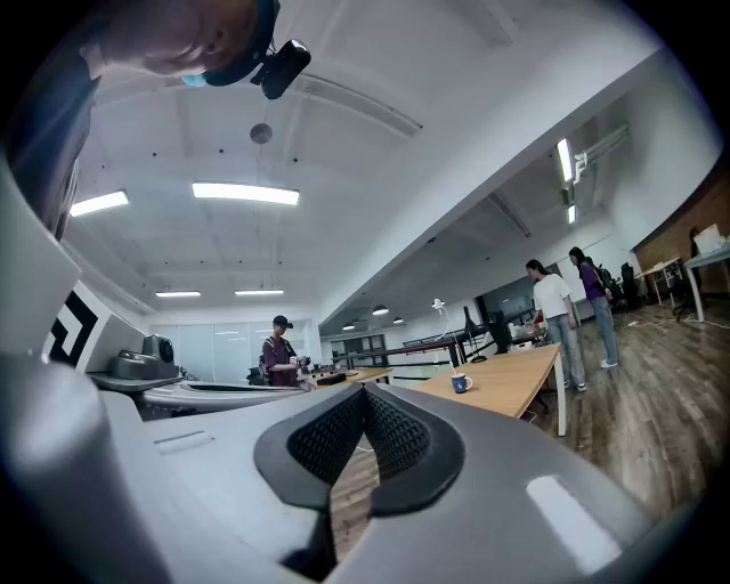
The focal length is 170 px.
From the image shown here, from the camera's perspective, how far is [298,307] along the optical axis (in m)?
5.361

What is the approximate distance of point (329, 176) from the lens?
2356 millimetres

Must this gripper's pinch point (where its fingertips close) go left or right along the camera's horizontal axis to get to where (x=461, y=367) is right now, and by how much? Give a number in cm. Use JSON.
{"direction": "right", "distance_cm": 81.8}

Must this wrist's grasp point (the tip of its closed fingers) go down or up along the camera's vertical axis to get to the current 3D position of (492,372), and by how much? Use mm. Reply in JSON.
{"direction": "down", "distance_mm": 430}

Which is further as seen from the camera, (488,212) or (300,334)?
(300,334)

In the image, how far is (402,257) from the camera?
7.255ft

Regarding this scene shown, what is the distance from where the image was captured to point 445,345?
158.4cm

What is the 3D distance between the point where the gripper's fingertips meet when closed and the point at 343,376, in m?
2.028

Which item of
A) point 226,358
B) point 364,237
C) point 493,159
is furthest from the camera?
point 226,358

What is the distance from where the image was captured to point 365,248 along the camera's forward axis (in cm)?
287.7

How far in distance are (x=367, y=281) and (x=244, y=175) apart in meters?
2.534

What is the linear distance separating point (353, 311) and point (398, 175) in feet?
17.192

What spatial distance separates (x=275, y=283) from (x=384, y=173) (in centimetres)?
458.9

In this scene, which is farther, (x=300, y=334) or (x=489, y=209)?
(x=300, y=334)

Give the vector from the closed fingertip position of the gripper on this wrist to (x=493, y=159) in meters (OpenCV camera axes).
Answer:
(1.073, -1.188, 0.903)

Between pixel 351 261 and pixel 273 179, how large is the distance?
77.97 inches

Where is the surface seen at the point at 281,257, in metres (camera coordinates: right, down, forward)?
(-2.144, -0.996, 4.139)

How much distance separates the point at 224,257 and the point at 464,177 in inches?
193.19

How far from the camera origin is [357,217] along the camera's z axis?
3.068m

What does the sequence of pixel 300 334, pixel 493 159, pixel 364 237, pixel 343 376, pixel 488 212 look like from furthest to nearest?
1. pixel 300 334
2. pixel 488 212
3. pixel 364 237
4. pixel 343 376
5. pixel 493 159

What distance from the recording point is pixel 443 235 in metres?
4.130

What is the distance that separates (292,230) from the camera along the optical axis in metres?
3.381

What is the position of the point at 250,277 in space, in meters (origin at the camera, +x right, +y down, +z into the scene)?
(-3.428, -0.547, 4.634)

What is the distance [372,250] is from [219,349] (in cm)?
486.8

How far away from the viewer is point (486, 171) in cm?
108.6

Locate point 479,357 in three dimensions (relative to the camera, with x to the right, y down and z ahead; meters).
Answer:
(1.038, 0.558, 1.349)

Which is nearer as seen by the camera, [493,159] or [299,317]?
[493,159]
